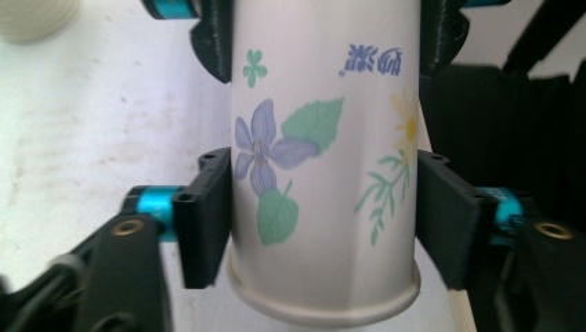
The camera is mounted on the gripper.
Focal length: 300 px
Q1. Give me the range from the camera to the spot at pixel (256, 79). A rough figure will do.
A1. About 7 centimetres

Q2. From where this photo was taken, how far away is the spot at pixel (365, 179)? A rough figure will do.
A2. About 7 centimetres

Q3. If I drew a straight line from the spot at pixel (292, 125) to the spot at pixel (480, 50), how long would it be? A rough figure will do.
A3. About 109 centimetres

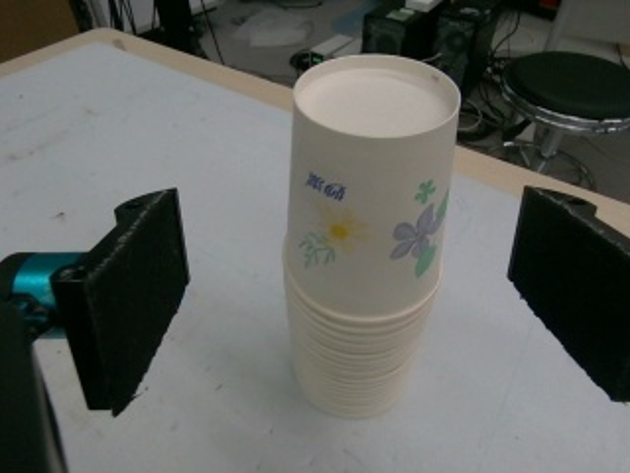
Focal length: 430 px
Q4. Give me the range from the camera to the spot at pixel (398, 229). A rough figure will do.
A4. About 14 centimetres

Q5. From where this photo was taken, how far away is the spot at pixel (569, 158)? A rough figure will do.
A5. About 126 centimetres

Q6. If I drew a straight line from the spot at pixel (52, 48) to the spot at pixel (398, 229), how long would it be? A rough figure will do.
A6. About 73 centimetres

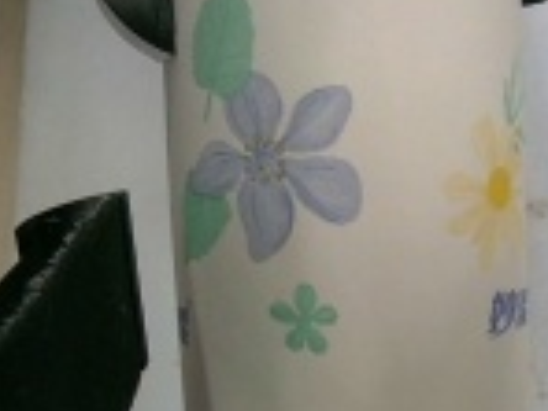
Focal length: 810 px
Q7. Give me the range from the camera to the spot at pixel (516, 27). A rough figure will do.
A7. About 11 centimetres

Q8. From where this photo was taken, how far away is the spot at pixel (394, 112)? A rough figure will do.
A8. About 10 centimetres

Q9. If I drew a straight line from the spot at pixel (272, 149) to the spot at pixel (442, 149), how long would it be? A rough figure will do.
A9. About 2 centimetres

